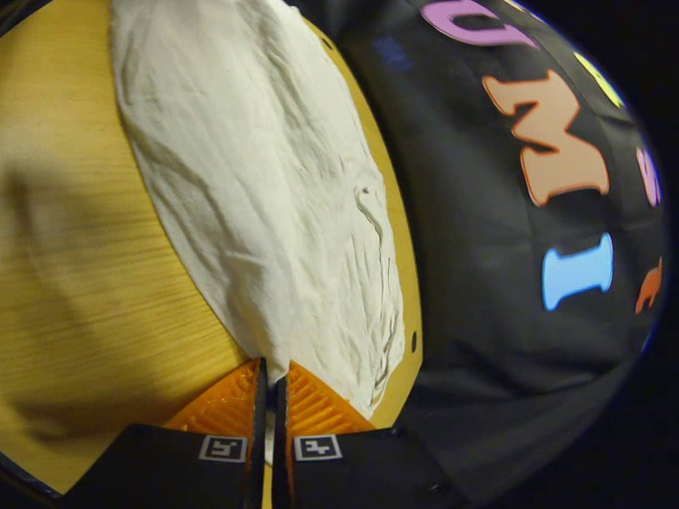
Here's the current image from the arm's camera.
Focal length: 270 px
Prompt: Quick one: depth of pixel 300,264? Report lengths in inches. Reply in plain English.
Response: From the lens, pixel 300,264 is about 6.5 in away.

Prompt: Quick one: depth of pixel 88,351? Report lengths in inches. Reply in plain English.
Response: From the lens, pixel 88,351 is about 2.0 in away.

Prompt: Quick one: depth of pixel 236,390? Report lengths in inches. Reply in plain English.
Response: From the lens, pixel 236,390 is about 3.5 in away.

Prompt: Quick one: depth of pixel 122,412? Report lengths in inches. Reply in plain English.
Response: From the lens, pixel 122,412 is about 2.1 in away.

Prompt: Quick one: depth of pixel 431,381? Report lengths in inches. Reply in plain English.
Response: From the lens, pixel 431,381 is about 26.8 in away.

